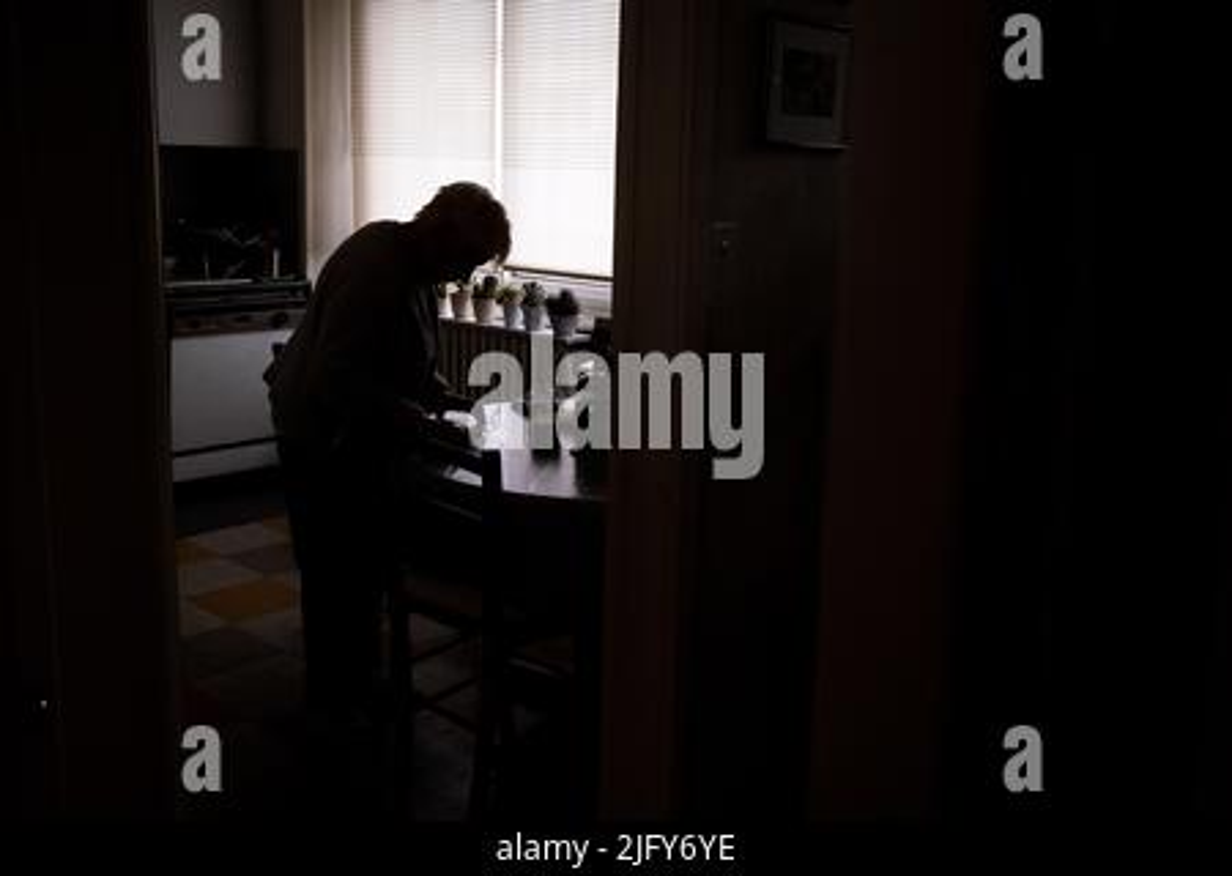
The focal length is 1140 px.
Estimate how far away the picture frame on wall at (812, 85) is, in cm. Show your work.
Edges: (809, 24), (802, 147)
Actual size ~ 23.7 cm
Apparent size = sqrt((809 - 802)**2 + (147 - 24)**2) = 123 px
Depth = focal length * actual size / apparent size = 1140 * 23.7 / 123 = 219.7 cm
